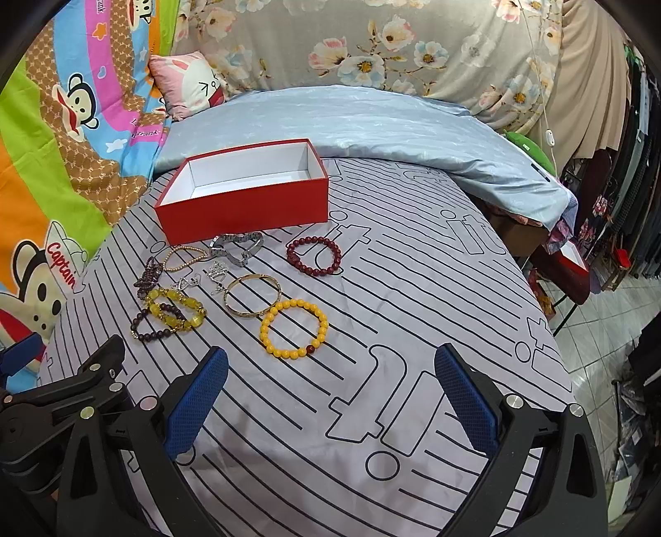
The spot at column 361, row 88 is how far from the camera? Reply in plain English.

In this image, the depth of the spot at column 361, row 88 is roughly 97.4 centimeters.

How far off is the spot at column 298, row 179 from whoever took this picture? Reply in plain English.

The z-distance from the camera to the spot at column 298, row 179 is 42.8 centimeters.

Please give distance of the spot at column 177, row 355 from the spot at column 374, row 253. Reply in plain English.

Going straight from the spot at column 177, row 355 to the spot at column 374, row 253 covers 24.4 centimeters.

Need depth of the spot at column 170, row 356 from the camera. Reply in plain English.

Along the camera's viewing axis, the spot at column 170, row 356 is 20.4 centimeters out.

depth of the spot at column 374, row 253
Reply in plain English.

Along the camera's viewing axis, the spot at column 374, row 253 is 30.3 centimeters out.

Camera-wise, the spot at column 177, row 355 or the spot at column 277, row 200, which is closer? Reply in plain English.

Looking at the spot at column 177, row 355 and the spot at column 277, row 200, the camera sits closer to the spot at column 177, row 355.

